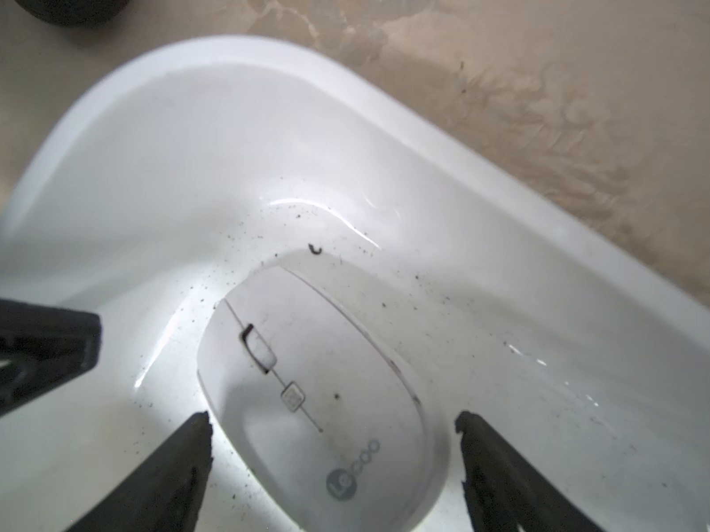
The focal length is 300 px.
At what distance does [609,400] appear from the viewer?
12.0 centimetres

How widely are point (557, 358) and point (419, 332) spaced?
0.053m

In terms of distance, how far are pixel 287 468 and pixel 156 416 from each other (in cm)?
7.5

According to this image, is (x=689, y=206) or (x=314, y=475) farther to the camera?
(x=689, y=206)

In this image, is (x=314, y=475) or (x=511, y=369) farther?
(x=511, y=369)

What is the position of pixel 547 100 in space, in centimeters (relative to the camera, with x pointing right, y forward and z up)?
(7.6, 12.4, 6.1)

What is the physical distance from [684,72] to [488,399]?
0.453 feet

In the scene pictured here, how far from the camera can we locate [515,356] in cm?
12.2

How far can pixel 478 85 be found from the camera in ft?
0.411

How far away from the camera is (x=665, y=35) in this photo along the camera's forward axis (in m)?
0.122

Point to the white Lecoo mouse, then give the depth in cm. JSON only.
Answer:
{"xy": [319, 391], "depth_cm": 9.5}

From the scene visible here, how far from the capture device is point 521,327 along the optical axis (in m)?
0.122

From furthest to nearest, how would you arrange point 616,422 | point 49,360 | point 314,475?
point 616,422 → point 314,475 → point 49,360

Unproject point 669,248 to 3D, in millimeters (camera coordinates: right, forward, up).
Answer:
(117, 121, 6)

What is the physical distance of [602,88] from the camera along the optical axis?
0.403 ft

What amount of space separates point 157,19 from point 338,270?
139 mm

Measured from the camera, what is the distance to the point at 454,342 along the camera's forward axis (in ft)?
0.403

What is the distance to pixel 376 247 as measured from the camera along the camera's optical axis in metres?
0.124
